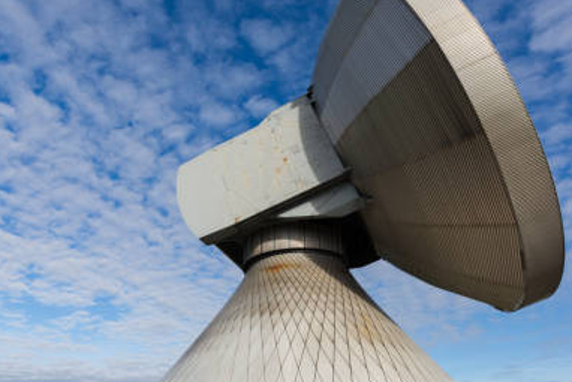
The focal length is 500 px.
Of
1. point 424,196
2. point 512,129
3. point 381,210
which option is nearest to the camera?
point 512,129

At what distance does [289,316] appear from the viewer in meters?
21.2

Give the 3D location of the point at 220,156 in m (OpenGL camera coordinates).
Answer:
(-3.29, 1.72, -25.70)

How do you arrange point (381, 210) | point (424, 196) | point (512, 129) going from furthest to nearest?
point (381, 210), point (424, 196), point (512, 129)

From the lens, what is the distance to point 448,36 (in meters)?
14.0

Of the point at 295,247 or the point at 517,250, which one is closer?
the point at 517,250

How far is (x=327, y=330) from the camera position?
20420 mm

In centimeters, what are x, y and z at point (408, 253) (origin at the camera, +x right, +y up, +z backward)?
(582, -300, -2340)

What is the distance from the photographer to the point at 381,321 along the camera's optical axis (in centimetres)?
2264

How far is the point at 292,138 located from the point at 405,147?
24.8 ft

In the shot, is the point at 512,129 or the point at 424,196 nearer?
the point at 512,129

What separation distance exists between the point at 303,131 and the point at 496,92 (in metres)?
11.6

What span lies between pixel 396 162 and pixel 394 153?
404 mm

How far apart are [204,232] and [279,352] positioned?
8062mm

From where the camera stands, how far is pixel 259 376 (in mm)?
17989

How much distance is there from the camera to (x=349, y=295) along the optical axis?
23.5 m

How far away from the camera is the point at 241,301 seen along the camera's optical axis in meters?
23.7

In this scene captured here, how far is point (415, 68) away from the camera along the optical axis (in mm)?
15284

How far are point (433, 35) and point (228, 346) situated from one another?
14.1 m

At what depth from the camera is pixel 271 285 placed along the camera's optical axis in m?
23.7

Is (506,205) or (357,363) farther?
(357,363)

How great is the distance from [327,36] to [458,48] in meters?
7.66

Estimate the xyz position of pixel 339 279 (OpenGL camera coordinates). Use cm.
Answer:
(267, -442, -2457)
